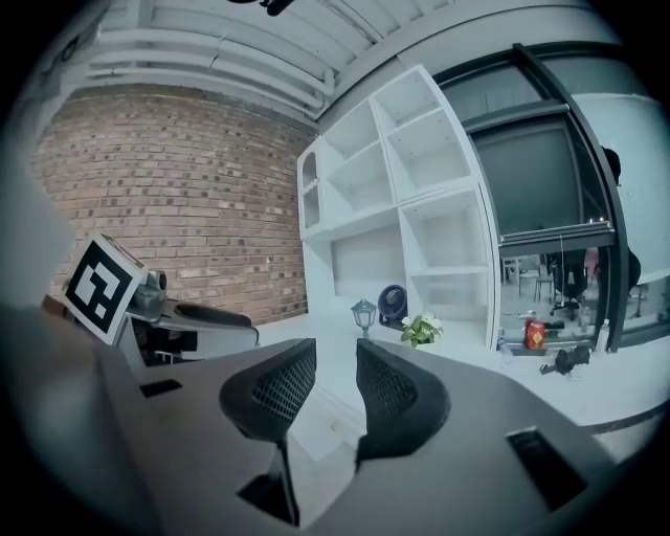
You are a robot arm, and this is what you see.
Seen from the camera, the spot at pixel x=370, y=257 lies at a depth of 40.3 in.
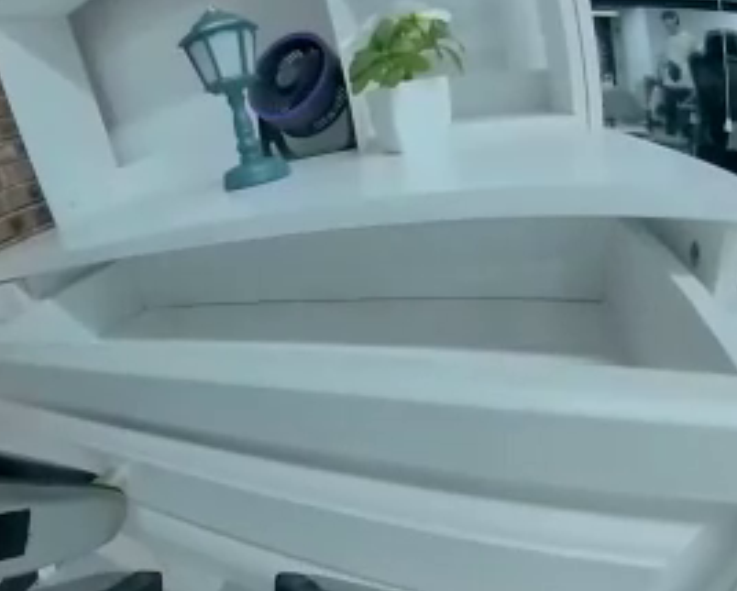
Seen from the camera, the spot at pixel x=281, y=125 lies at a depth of 25.2 in.
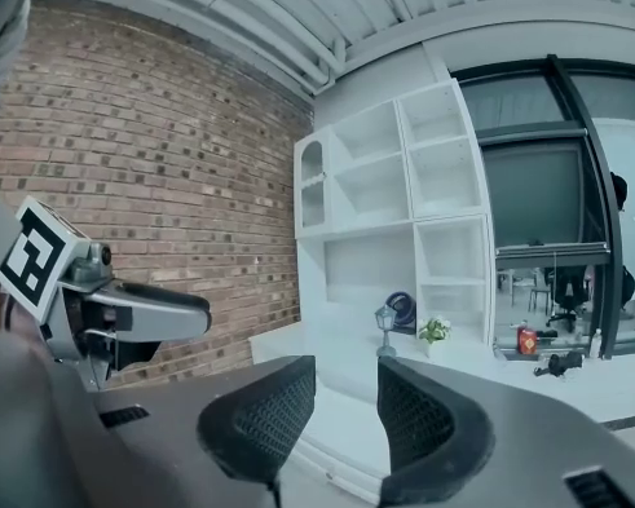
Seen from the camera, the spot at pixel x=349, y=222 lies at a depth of 44.5 in.
